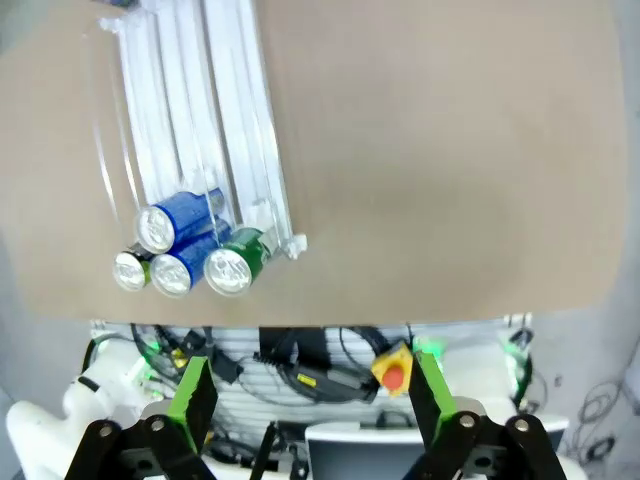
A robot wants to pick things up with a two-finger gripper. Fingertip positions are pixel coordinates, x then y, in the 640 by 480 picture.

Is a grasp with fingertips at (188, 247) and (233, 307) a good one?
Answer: No

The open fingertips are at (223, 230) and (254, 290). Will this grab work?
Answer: Yes

